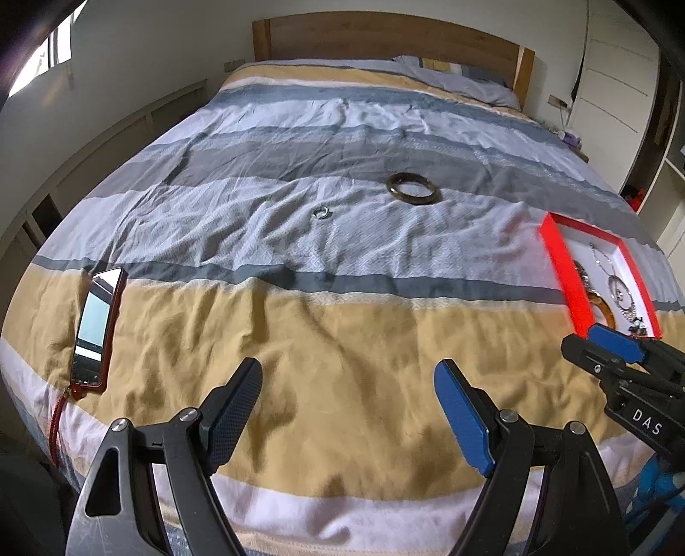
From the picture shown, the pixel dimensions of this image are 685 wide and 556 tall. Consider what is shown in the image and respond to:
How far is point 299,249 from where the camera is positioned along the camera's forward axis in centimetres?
27.3

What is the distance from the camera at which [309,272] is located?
0.256 meters

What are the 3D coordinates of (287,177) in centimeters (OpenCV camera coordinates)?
(-9.2, -17.2, 36.6)

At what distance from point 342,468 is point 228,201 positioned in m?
0.342

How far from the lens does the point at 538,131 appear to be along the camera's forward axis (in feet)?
2.608

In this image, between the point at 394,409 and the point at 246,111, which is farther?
the point at 246,111

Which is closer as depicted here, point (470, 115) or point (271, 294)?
point (271, 294)

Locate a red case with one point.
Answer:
(569, 276)

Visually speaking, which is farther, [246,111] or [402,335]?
[246,111]

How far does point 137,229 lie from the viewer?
0.287 meters

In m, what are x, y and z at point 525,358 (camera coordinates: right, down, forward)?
(0.163, 0.062, 0.197)

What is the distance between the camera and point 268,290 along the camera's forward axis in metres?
0.239

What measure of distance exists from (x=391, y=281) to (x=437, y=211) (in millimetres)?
142

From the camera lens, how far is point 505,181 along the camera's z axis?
1.326 feet

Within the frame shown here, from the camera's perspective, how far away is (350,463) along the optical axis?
147 mm

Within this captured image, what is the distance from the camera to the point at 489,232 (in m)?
0.306

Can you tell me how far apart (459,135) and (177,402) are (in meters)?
0.751

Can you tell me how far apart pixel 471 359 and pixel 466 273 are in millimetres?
100
